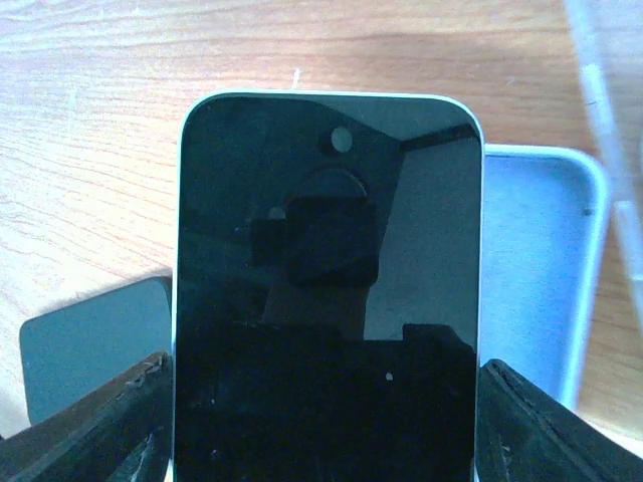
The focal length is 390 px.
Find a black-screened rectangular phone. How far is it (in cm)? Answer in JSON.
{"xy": [327, 278], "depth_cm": 8.6}
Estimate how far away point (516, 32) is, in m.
0.128
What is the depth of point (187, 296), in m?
0.086
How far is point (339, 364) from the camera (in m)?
0.085
